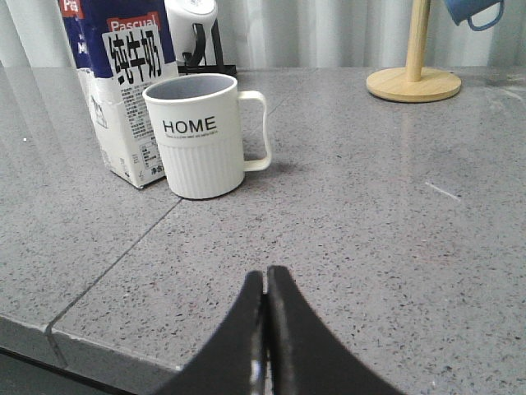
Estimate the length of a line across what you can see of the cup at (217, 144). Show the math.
Real size ≈ 11.2 cm
Edge pixels: (197, 74), (231, 190)
Apparent size = √((231 − 197)² + (190 − 74)²) = 121 px
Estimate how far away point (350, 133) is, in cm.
47.4
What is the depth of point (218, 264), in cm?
29.4
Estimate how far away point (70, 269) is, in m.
0.30
